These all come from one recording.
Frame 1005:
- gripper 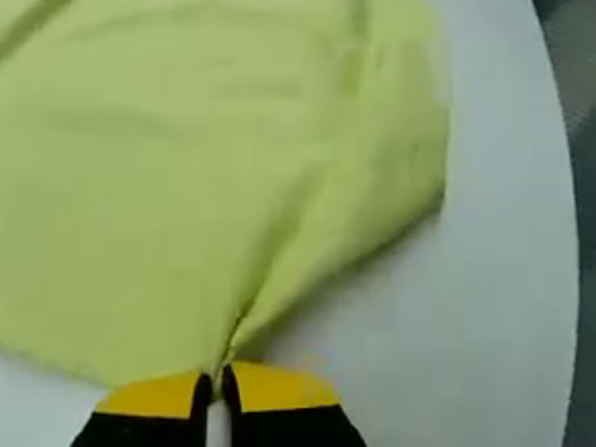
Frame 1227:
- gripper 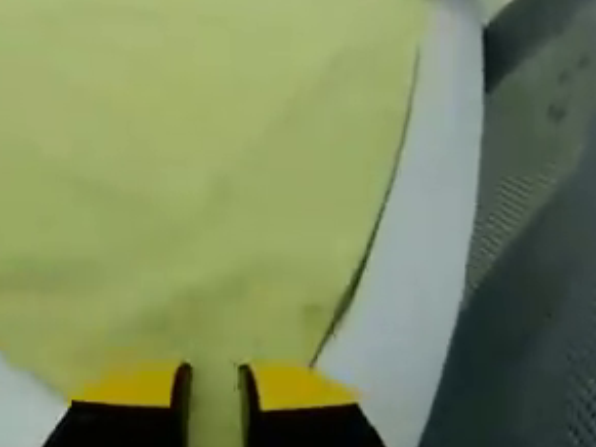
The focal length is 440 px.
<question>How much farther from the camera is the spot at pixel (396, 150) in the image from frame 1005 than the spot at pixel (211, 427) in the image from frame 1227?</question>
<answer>2.4 in</answer>
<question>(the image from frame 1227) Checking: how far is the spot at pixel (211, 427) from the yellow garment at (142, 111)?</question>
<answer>around 5.2 in</answer>
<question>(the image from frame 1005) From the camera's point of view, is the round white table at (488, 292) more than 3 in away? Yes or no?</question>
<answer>yes</answer>
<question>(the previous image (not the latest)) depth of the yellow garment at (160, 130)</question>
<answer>around 7.3 in</answer>
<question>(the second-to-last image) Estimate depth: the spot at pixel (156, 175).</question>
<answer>around 6.9 in</answer>
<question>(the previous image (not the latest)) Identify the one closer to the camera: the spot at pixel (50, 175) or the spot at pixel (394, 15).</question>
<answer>the spot at pixel (50, 175)</answer>
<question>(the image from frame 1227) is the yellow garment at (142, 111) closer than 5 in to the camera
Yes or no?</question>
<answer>no</answer>
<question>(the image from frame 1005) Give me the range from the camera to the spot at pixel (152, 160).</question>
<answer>around 7.0 in</answer>
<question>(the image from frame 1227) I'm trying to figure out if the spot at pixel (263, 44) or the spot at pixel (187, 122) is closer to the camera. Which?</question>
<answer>the spot at pixel (187, 122)</answer>
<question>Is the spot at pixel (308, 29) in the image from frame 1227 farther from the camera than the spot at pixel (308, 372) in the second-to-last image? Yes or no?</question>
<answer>yes</answer>
